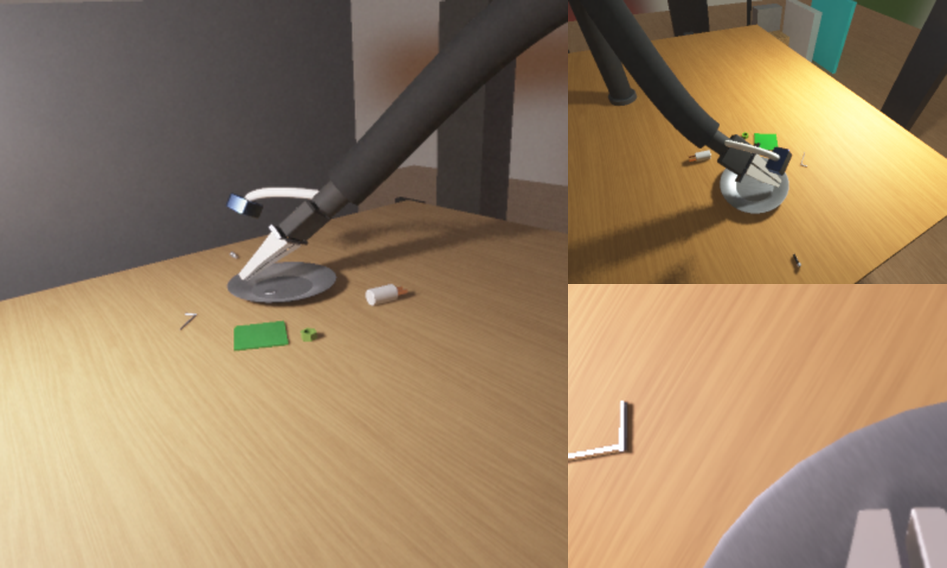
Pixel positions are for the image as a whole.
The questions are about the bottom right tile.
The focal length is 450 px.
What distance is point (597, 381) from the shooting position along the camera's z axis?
0.607ft

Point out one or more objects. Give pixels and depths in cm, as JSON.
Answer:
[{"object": "hex key", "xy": [604, 448], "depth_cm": 17.0}]

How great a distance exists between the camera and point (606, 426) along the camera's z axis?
6.95 inches

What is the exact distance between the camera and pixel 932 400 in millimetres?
117

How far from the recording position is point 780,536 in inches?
4.59

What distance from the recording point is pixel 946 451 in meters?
0.10
